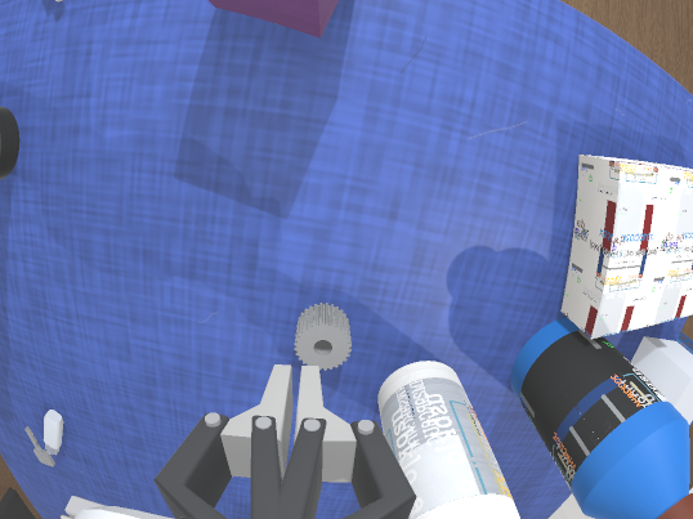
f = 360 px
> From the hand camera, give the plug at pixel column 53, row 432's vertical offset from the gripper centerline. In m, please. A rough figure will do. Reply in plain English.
In the gripper frame, the vertical correction needed to align with the plug at pixel column 53, row 432 is 0.10 m down.
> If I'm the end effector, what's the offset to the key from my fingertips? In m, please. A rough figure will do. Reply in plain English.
In the tool frame, the key is offset from the fingertips by 0.25 m to the left, 0.15 m down and 0.04 m forward.
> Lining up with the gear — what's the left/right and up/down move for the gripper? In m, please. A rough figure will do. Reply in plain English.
To aim the arm at the gear, jog it 0.01 m to the right and 0.00 m up.
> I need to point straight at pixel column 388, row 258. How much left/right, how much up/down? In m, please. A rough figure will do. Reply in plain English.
The horizontal and vertical correction to target pixel column 388, row 258 is 0.04 m to the right and 0.03 m up.
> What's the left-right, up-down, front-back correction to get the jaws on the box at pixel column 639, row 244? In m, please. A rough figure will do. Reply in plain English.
To bring the fingertips to the box at pixel column 639, row 244, the gripper must move 0.16 m to the right, 0.05 m up and 0.02 m forward.
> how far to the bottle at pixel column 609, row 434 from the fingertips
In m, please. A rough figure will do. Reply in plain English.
Right now, the bottle at pixel column 609, row 434 is 0.13 m from the gripper tips.
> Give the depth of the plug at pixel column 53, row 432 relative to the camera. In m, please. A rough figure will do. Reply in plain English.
In camera coordinates, the plug at pixel column 53, row 432 has a depth of 0.21 m.
